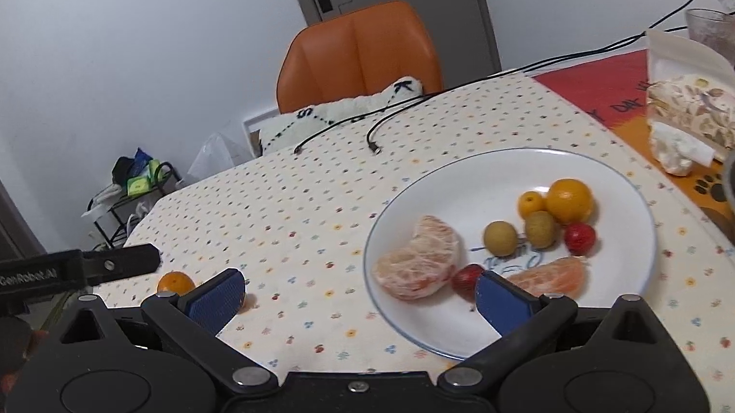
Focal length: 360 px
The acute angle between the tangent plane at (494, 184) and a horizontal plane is 41 degrees.
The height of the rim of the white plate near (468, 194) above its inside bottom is 3.3 centimetres.
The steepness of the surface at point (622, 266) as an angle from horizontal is 45 degrees.
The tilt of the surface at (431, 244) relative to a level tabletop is 17 degrees.
